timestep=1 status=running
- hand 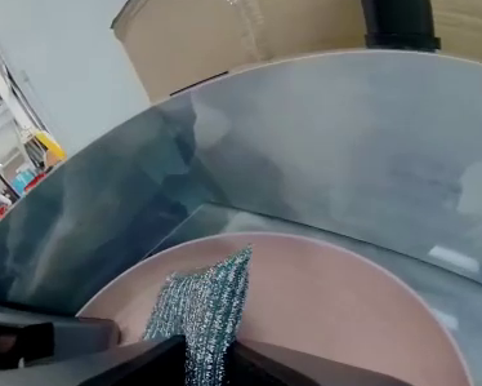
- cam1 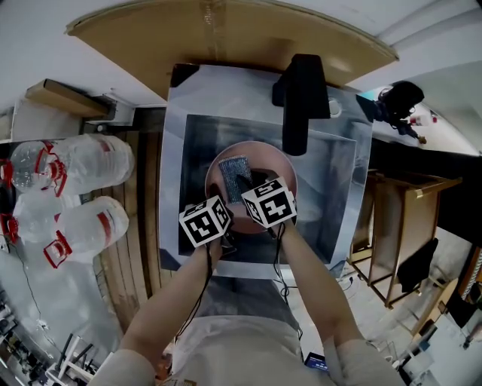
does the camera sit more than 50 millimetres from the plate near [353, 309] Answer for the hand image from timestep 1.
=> Yes.
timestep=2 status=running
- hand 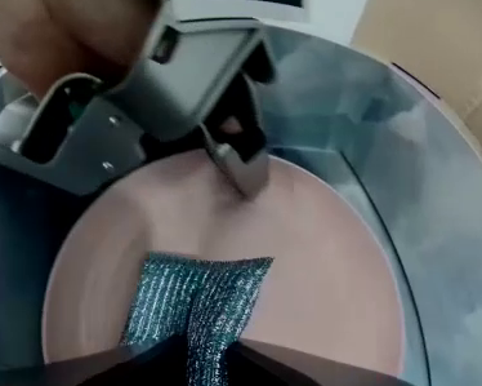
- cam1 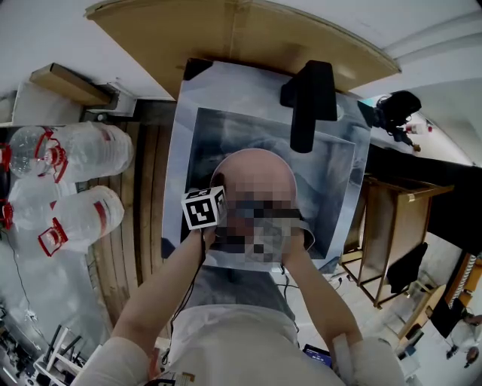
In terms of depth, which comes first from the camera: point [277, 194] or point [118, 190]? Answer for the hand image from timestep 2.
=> Point [118, 190] is in front.
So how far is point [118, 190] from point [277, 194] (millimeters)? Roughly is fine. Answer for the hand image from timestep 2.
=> That's roughly 131 millimetres.
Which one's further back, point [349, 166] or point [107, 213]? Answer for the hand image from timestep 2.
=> That would be point [349, 166].
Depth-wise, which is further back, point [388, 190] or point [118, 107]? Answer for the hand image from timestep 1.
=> Point [118, 107] is more distant.
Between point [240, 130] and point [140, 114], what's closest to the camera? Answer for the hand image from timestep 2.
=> Closer: point [140, 114]
